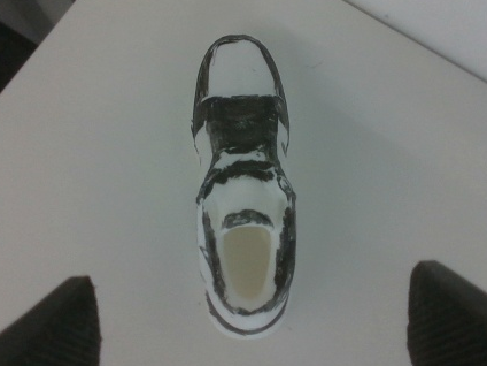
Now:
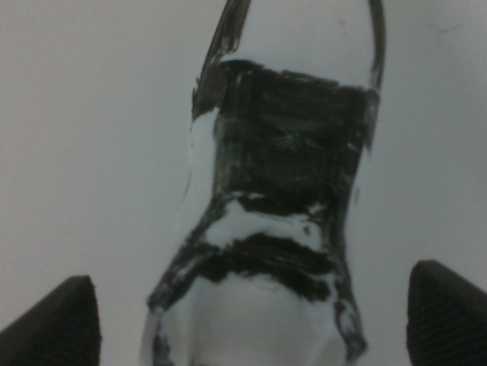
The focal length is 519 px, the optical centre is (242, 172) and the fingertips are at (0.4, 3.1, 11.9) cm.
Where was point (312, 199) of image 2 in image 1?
[258, 144]
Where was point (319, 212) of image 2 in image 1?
[262, 147]
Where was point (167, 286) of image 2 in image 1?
[203, 188]
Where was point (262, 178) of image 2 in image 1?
[233, 141]
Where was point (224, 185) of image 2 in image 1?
[217, 148]
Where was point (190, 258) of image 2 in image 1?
[209, 176]
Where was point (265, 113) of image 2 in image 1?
[228, 115]
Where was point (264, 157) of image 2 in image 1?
[232, 133]
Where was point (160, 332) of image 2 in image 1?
[204, 210]
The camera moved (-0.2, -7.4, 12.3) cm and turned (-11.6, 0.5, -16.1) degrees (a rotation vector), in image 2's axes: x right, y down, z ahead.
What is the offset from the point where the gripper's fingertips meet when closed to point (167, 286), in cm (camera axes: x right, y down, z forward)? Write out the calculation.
Match in image 1: (203, 188)
Lens distortion: small
With the camera's turn undone = (203, 188) rotated by (11.6, -0.5, 16.1) degrees = (210, 71)
Parallax in y = 71 - 286 = -215 px
Pixels from centre = 71 - 172 = -101 px
Depth = (focal length × move down - pixels from centre × move ahead) / parallax = (519 × (-7.4) - (-101) × 12.3) / (-215) = (-3840.6 - (-1242.3)) / (-215) = -2598.3 / (-215) = 12.1 cm
Right of the camera = (x - centre x) × depth / focal length = (167 - 242) × 12.1 / 519 = -1.7 cm
Down from the camera = (y - centre y) × depth / focal length = (286 - 172) × 12.1 / 519 = 2.7 cm
From the fingertips = (right, down, depth) - fingertips = (-1.7, 2.7, 12.1) - (0.4, 3.1, 11.9) = (-2.1, -0.4, 0.2) cm
If I closed now, would that point be between the fingertips? maybe
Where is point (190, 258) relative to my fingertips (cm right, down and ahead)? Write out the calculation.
Match in image 1: (209, 176)
Lens distortion: small
With the camera's turn undone = (209, 176) rotated by (11.6, -0.5, 16.1) degrees = (219, 61)
Parallax in y = 61 - 258 = -197 px
Pixels from centre = 61 - 172 = -111 px
Depth = (focal length × move down - pixels from centre × move ahead) / parallax = (519 × (-7.4) - (-111) × 12.3) / (-197) = (-3840.6 - (-1365.3)) / (-197) = -2475.3 / (-197) = 12.6 cm
Right of the camera = (x - centre x) × depth / focal length = (190 - 242) × 12.6 / 519 = -1.3 cm
Down from the camera = (y - centre y) × depth / focal length = (258 - 172) × 12.6 / 519 = 2.1 cm
From the fingertips = (right, down, depth) - fingertips = (-1.3, 2.1, 12.6) - (0.4, 3.1, 11.9) = (-1.7, -1.0, 0.7) cm
If I closed now, would that point be between the fingertips? maybe
